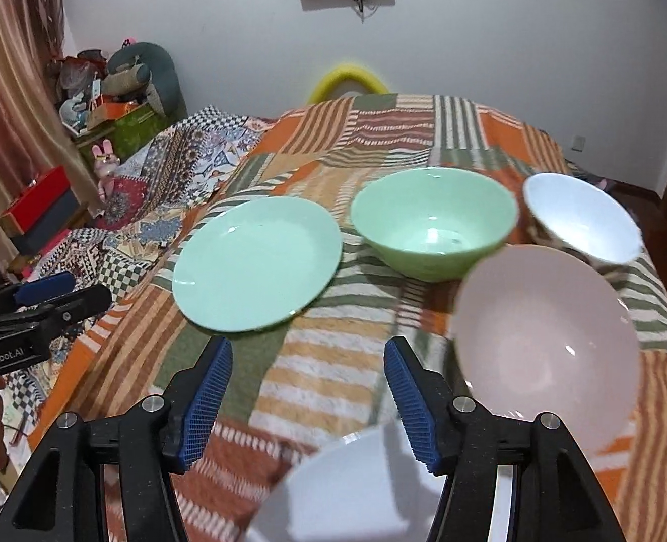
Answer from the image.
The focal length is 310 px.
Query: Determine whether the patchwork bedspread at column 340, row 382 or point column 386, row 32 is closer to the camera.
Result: the patchwork bedspread at column 340, row 382
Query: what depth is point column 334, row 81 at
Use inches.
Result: 49.2 in
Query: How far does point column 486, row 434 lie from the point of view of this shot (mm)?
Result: 64 mm
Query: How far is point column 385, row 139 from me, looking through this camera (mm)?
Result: 562 mm
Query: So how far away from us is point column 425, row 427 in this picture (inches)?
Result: 2.9 in
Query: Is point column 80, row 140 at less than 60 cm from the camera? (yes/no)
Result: no
